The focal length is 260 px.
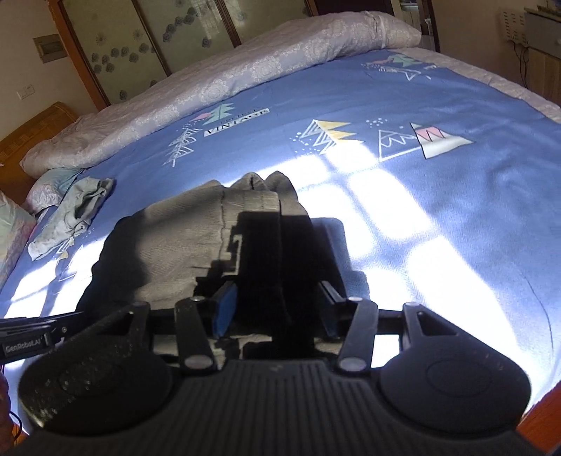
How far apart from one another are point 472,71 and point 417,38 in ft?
1.19

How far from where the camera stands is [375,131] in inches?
14.08

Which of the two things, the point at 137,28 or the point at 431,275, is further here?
the point at 137,28

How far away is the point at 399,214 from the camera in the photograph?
23.4 centimetres

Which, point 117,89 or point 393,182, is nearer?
point 393,182

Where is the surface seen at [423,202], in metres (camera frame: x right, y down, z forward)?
(0.149, -0.023, 0.232)

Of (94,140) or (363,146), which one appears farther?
(94,140)

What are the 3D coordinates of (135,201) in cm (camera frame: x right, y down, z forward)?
(-27.3, -4.7, 46.5)

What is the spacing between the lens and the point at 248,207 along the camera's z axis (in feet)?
0.64

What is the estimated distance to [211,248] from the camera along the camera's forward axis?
0.18 metres

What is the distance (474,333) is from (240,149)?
0.44 m

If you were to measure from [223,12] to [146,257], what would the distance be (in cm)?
219.2

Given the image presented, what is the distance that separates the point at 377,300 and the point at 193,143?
0.53m

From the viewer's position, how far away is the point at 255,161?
1.336 ft

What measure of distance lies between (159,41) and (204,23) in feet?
1.33

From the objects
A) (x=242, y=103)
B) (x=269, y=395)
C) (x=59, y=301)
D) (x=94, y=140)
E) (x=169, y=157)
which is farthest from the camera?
(x=94, y=140)

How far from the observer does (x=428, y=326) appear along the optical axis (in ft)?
0.23

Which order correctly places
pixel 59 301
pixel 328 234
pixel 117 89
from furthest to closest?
pixel 117 89, pixel 59 301, pixel 328 234

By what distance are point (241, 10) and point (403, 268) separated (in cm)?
223.2

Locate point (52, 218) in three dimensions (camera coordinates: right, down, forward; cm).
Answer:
(-64.8, -2.3, 56.2)

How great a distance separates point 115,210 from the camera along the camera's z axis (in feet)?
1.58

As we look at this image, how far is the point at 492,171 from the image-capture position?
0.22 metres

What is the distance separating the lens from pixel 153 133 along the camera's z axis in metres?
0.80
